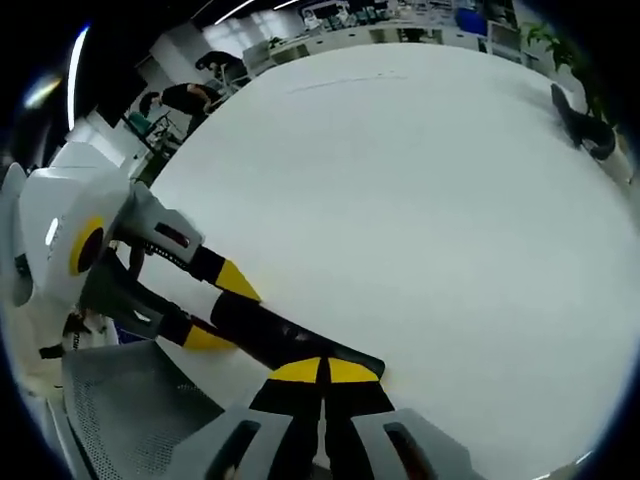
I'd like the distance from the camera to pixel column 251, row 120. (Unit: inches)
15.0 inches
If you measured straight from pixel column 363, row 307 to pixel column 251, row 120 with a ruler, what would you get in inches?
17.8 inches
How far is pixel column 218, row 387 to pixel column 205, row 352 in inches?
1.5 inches
